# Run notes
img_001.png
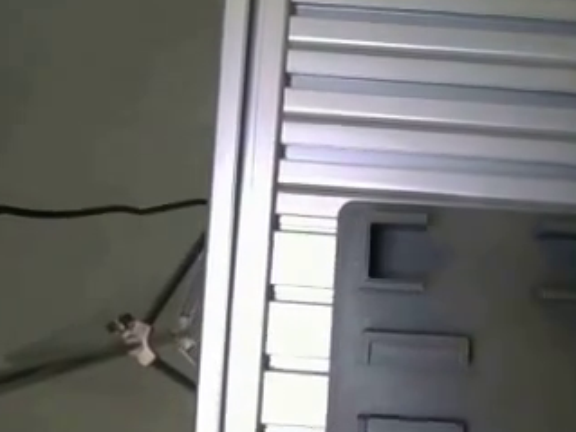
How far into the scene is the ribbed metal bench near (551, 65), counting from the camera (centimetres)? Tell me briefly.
Maybe 39.5 cm.
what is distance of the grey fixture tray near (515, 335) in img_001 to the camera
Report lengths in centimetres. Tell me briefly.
Roughly 37.7 cm.
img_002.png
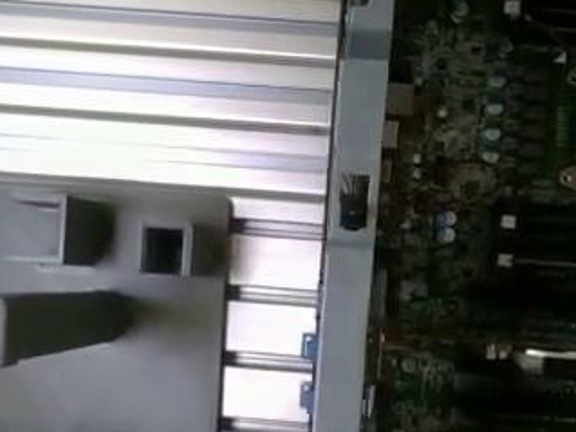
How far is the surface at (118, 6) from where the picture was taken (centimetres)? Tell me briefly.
The depth is 45.4 cm.
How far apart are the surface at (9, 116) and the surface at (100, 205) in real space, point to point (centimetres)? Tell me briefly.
Just about 7.9 cm.
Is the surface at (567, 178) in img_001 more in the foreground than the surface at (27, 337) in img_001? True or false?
True
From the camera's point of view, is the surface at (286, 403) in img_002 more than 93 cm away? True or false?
False
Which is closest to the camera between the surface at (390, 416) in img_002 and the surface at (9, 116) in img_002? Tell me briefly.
The nearer one is the surface at (390, 416) in img_002.
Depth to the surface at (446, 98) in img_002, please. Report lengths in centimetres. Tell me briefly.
Estimated at 40.0 cm.
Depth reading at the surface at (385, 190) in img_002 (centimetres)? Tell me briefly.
That's 38.8 cm.
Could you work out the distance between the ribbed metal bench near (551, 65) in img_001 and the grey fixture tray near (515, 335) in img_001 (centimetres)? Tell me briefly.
About 15.1 cm apart.
